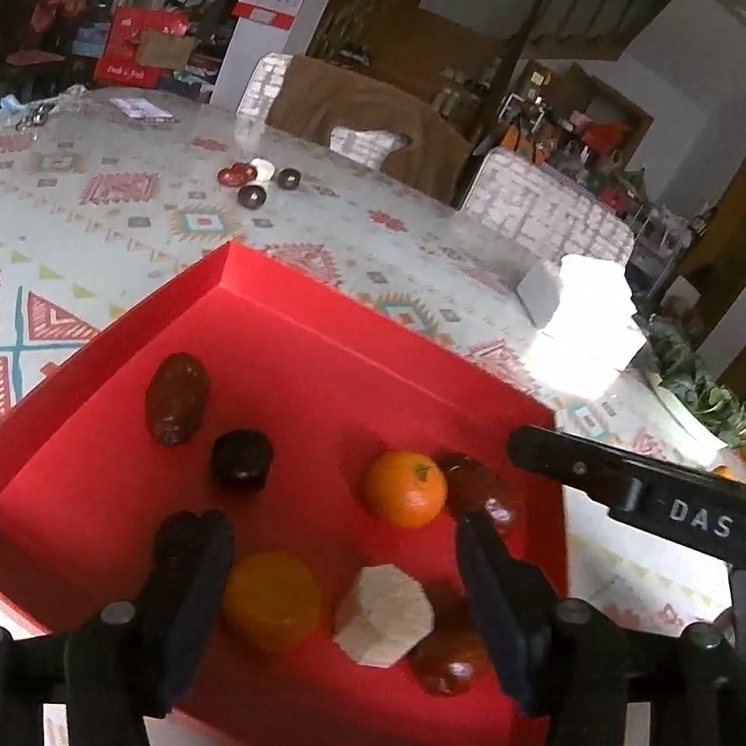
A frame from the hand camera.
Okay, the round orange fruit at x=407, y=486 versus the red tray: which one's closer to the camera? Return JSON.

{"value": "red tray"}

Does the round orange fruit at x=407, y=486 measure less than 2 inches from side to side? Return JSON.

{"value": true}

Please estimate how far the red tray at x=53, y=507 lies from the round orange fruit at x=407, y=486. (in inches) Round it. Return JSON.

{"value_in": 6}

